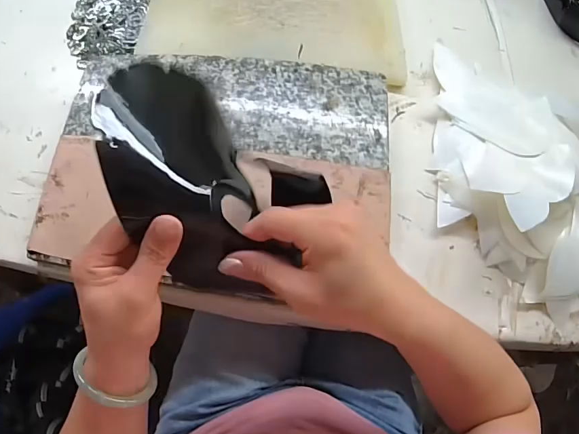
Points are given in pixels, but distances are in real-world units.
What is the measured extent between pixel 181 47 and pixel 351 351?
449 millimetres

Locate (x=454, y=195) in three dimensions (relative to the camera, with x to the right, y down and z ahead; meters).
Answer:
(0.189, -0.025, 0.450)

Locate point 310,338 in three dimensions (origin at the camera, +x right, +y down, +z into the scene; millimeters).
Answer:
(31, 152, 520)

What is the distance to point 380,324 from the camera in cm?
25.6

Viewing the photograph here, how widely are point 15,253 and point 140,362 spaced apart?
0.870ft

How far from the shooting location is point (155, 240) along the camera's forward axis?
0.24 metres

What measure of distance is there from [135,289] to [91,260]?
0.03 m

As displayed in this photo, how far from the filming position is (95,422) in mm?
280

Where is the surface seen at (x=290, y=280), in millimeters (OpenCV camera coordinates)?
(1, 39, 263)

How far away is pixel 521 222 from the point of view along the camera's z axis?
377mm

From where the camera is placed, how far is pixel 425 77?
513mm

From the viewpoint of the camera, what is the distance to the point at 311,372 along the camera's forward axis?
0.52m

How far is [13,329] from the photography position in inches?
33.04

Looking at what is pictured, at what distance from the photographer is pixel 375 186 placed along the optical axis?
434 mm

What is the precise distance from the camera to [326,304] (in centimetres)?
25.3
